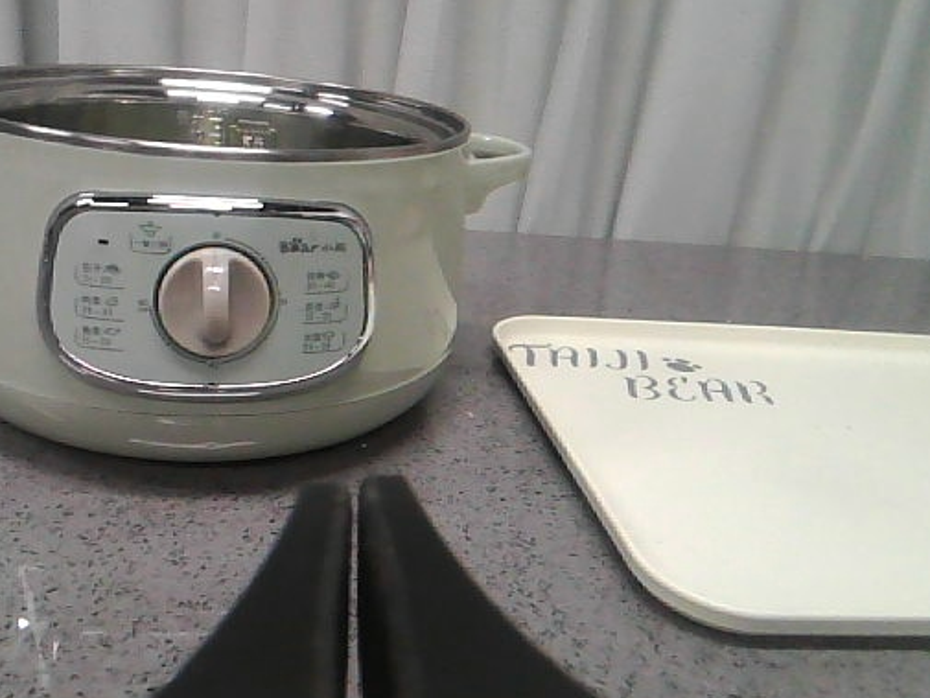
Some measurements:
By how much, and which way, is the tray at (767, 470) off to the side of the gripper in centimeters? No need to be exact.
right: 19 cm
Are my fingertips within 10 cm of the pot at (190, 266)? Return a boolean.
false
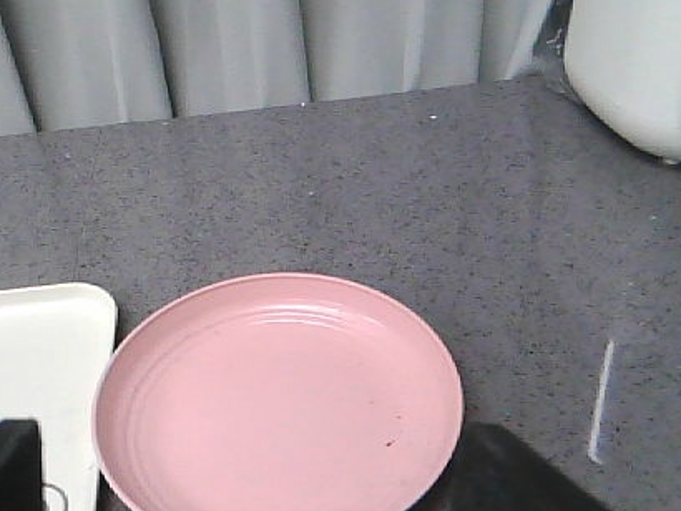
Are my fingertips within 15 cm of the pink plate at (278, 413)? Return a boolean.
false
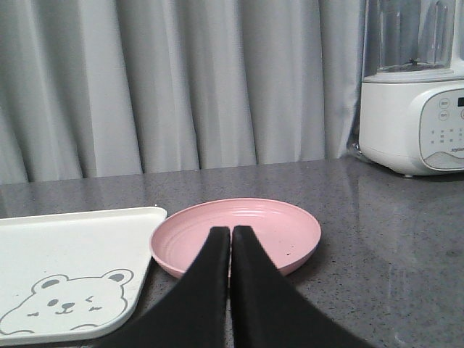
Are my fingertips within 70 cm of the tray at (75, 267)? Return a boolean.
true
